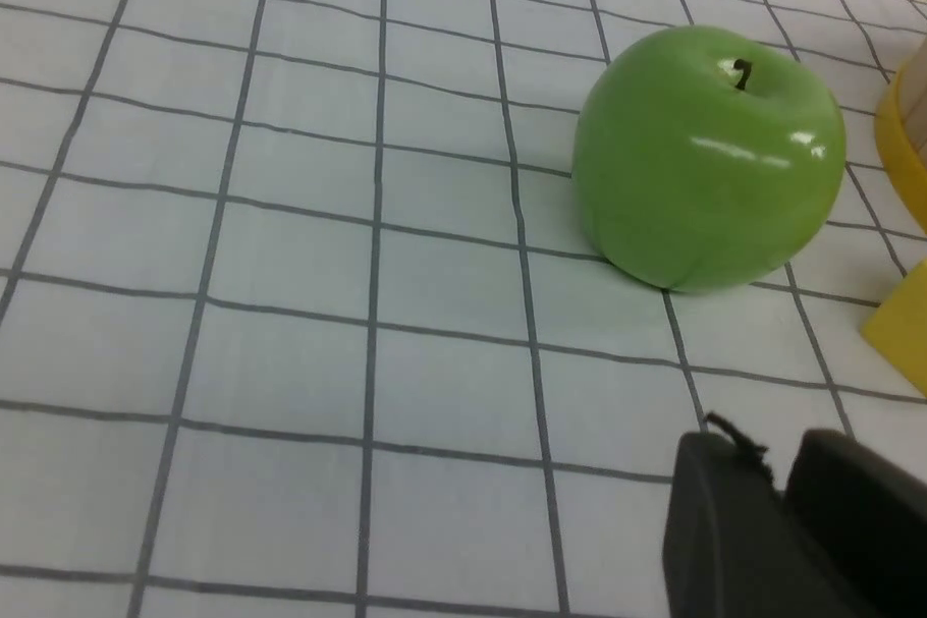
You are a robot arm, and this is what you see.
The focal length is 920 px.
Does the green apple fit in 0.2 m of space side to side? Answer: Yes.
